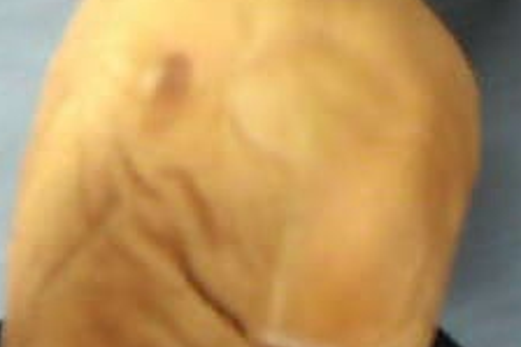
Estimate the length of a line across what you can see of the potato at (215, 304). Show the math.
True span ≈ 3.9 cm
Endpoints: (7, 272), (432, 338)
Span in the image = √((432 − 7)² + (338 − 272)²) = 430 px
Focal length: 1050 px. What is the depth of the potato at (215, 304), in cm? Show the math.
Depth = focal length × true span ÷ span in the image = 1050 × 3.9 ÷ 430 = 9.5 cm
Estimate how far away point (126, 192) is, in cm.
9.4
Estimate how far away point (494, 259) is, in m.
0.133
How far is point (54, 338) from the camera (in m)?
0.095
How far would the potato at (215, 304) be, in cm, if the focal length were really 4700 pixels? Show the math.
Depth = focal length × true span ÷ span in the image = 4700 × 3.9 ÷ 430 = 42.6 cm
